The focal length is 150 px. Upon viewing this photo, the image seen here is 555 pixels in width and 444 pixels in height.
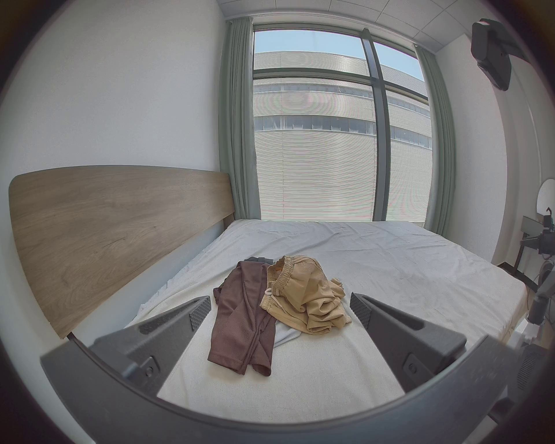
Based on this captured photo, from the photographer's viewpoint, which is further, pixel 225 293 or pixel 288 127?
pixel 288 127

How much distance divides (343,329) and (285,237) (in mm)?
731

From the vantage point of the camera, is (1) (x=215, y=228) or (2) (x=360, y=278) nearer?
(2) (x=360, y=278)

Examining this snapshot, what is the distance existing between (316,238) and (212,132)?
48.99 inches

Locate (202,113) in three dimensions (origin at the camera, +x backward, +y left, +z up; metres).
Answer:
(-0.922, 0.582, 0.844)

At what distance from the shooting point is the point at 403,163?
1.312m

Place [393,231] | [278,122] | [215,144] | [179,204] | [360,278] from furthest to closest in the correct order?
[278,122], [215,144], [393,231], [179,204], [360,278]

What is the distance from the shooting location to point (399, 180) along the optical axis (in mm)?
1362

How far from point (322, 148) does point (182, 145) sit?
127.8 centimetres

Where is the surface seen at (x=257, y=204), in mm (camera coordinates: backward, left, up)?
(-1480, 194, 179)

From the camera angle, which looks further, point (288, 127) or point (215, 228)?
point (288, 127)

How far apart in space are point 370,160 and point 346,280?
146.7 cm

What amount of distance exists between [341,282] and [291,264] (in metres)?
0.238

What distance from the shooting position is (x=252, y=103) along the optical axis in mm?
1189

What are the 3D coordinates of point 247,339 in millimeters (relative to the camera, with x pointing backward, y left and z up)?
(-296, 70, -280)

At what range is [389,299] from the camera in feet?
1.414

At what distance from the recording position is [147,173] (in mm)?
472

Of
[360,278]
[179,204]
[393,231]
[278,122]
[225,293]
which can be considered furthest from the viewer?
[278,122]

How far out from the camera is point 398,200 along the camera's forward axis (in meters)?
1.414

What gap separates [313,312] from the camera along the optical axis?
14.15 inches

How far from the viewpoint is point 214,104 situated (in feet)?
3.639

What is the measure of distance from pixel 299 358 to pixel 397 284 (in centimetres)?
49.9

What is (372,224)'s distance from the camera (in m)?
1.321
